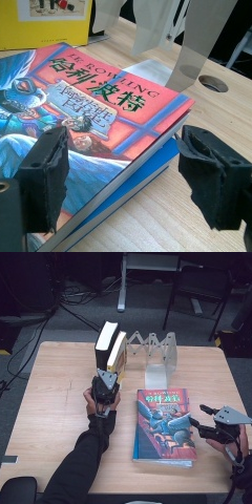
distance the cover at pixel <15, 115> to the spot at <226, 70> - 0.39 m
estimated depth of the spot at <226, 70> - 0.43 m
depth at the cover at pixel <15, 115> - 0.16 m
